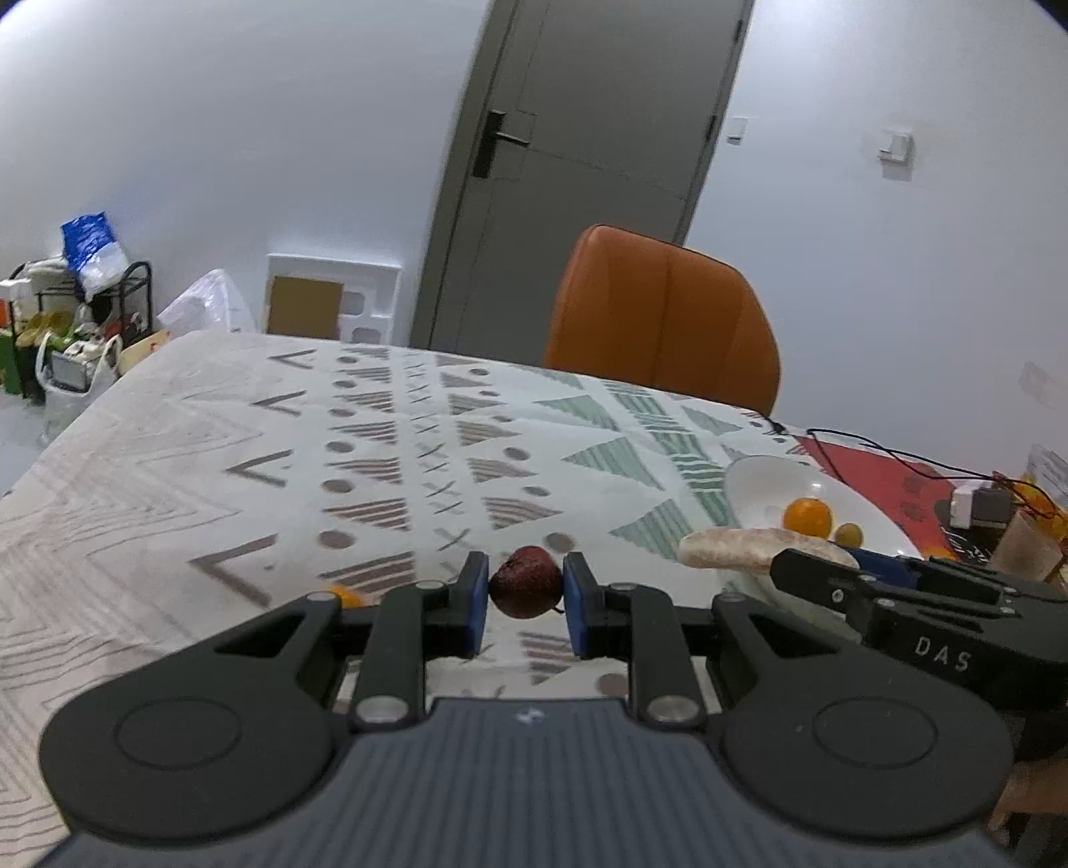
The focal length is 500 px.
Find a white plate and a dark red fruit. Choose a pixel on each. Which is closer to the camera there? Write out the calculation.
White plate: at (761, 483), depth ≈ 37.5 cm
Dark red fruit: at (528, 583), depth ≈ 13.1 cm
Compare the depths: 13.1 < 37.5
Closer to the camera: dark red fruit
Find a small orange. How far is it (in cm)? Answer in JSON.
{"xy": [806, 517], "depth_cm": 33.4}
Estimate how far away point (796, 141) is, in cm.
109.4
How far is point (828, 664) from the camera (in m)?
0.06
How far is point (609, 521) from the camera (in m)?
0.32
